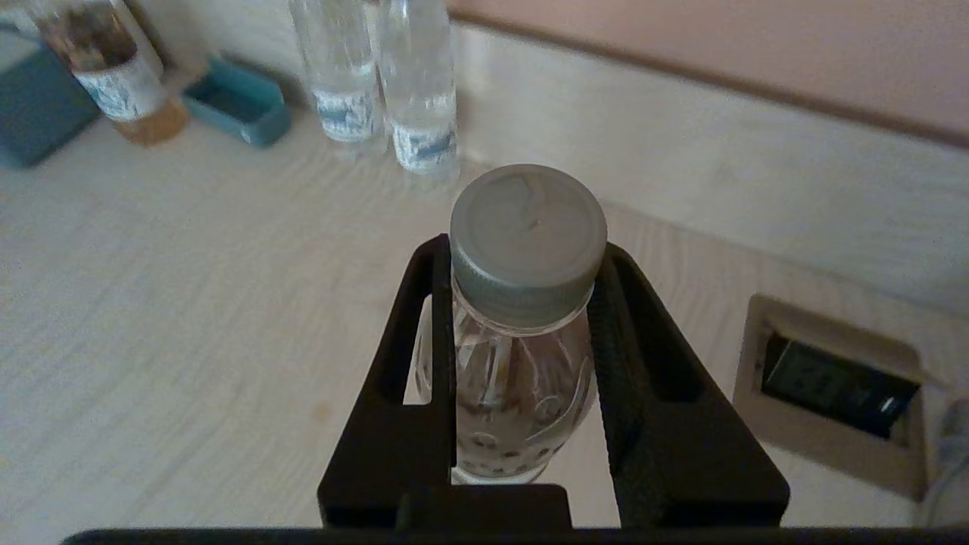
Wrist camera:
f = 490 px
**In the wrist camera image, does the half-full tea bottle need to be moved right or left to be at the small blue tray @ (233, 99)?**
left

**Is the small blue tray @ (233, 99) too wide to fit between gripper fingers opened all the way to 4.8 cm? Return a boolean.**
true

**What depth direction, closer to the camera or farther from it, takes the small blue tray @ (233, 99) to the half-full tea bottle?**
closer

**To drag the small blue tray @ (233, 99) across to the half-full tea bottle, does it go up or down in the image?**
down

